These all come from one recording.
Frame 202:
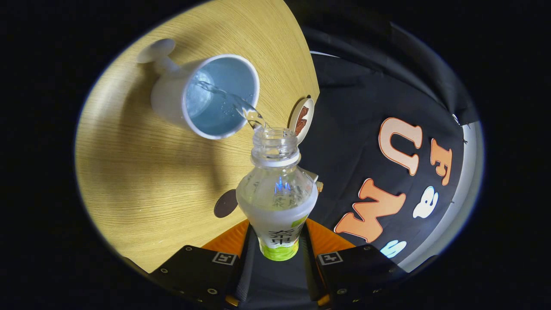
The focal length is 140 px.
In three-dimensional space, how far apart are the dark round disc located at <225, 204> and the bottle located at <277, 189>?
35.7 centimeters.
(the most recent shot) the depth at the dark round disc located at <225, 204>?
38.1 centimeters.
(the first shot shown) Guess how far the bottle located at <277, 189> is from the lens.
8.8 centimeters.
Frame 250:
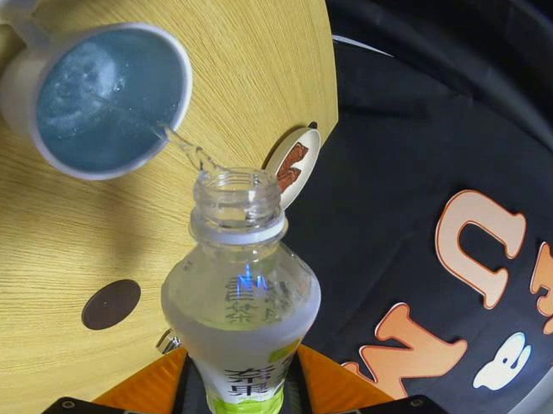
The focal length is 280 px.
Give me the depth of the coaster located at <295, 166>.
53.0 centimeters.
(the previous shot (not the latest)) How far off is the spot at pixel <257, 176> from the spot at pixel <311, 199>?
4.2 centimeters.
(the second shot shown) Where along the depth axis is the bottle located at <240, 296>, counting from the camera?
8.4 centimeters.
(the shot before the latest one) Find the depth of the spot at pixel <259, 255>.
75.2 centimeters.
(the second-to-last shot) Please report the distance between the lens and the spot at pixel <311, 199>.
9.3 centimeters.
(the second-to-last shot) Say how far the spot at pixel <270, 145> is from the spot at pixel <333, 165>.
64.7 centimeters.
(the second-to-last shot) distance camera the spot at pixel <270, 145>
8.1 centimeters.
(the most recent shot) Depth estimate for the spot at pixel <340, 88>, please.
86.5 centimeters.
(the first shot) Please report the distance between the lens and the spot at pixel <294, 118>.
43.5 centimeters.
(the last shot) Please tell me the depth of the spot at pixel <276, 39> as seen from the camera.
27.8 centimeters.
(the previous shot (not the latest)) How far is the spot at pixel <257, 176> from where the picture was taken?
9.3 centimeters.
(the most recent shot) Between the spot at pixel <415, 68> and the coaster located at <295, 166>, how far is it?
75.2 centimeters.
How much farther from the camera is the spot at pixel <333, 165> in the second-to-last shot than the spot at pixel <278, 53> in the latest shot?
36.3 centimeters.
